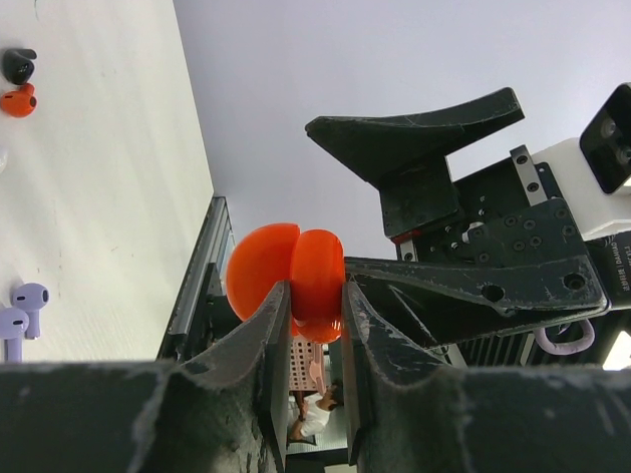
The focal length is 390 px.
How far off is the surface at (128,195) from whoever took this picture? (Unit: inches) 14.4 in
Is it the red charging case at (286,266) or the surface at (381,137) that's farther from the camera? The surface at (381,137)
Estimate depth: the surface at (189,315). (Unit: inches) 18.9 in
